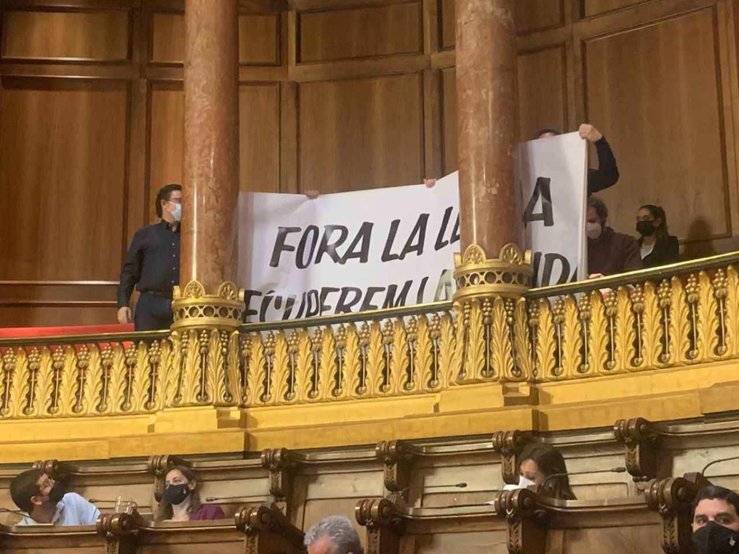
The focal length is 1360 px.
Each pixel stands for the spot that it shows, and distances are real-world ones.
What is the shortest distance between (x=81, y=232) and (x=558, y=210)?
5.08 metres

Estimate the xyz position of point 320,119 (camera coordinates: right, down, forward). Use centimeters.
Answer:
(-42, -133, 1151)

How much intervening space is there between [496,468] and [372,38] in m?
5.67

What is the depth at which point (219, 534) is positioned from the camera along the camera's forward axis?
17.3 feet

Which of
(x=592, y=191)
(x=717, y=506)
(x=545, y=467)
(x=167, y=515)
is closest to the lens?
(x=717, y=506)

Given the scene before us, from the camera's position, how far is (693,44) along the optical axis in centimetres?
999

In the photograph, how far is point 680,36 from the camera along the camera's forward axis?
10.0 metres

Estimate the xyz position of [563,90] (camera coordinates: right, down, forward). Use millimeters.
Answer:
(1521, -1467, 10600)

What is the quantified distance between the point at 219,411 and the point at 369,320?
1.05 m

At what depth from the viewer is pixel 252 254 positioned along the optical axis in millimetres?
8635

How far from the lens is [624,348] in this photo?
6883 millimetres

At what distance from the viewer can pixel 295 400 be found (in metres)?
7.95

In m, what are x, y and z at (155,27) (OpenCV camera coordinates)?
(-1.85, -2.16, 11.78)

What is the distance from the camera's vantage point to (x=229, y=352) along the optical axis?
321 inches

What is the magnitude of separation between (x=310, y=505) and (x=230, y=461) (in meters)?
0.60

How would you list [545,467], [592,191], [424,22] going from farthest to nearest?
[424,22], [592,191], [545,467]

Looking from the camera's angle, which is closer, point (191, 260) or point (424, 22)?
point (191, 260)

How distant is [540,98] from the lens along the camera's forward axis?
1072cm

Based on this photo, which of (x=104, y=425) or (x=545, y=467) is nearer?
(x=545, y=467)

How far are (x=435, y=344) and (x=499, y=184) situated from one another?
38.5 inches

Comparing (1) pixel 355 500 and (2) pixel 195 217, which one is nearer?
(1) pixel 355 500

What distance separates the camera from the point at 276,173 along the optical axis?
1143cm

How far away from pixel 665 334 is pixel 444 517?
7.76 feet
